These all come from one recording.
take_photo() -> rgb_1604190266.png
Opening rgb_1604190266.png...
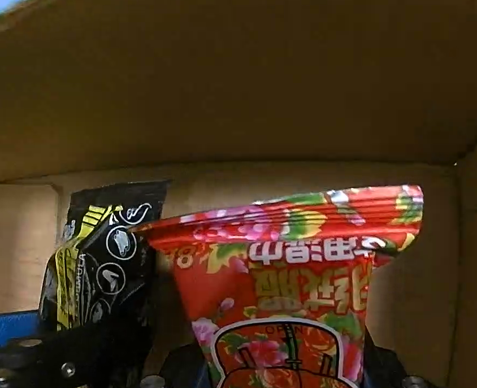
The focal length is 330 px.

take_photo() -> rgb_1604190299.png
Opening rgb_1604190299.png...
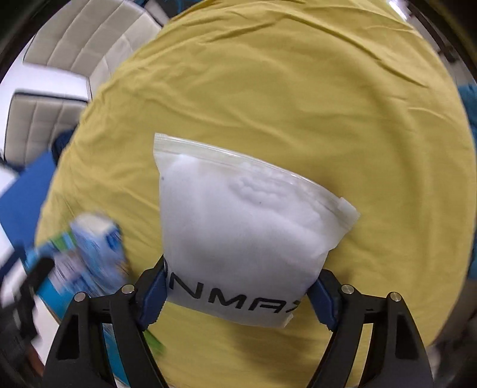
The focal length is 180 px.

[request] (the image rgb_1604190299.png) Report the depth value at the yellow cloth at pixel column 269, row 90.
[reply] 4.2 inches or so.
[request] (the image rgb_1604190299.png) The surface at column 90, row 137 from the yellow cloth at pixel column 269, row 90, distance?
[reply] It's about 7.7 inches.
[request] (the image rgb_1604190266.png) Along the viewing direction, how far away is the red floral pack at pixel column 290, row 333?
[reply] The depth is 3.2 inches.
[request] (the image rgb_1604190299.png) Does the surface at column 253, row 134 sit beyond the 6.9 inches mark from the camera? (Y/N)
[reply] N
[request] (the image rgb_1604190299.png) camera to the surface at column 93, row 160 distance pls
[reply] That's 6.3 inches.
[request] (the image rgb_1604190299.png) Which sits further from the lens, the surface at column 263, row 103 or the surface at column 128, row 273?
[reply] The surface at column 128, row 273, it's more distant.
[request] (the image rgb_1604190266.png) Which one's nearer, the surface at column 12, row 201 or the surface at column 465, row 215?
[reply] The surface at column 465, row 215 is nearer.
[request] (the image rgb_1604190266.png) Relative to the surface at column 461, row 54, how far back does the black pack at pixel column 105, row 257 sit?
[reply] By about 2.5 inches.
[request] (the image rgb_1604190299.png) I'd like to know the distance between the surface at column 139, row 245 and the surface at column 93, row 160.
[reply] It comes to 4.4 inches.
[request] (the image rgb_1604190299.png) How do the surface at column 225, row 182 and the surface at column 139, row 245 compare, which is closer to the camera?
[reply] The surface at column 225, row 182, by the look of it.
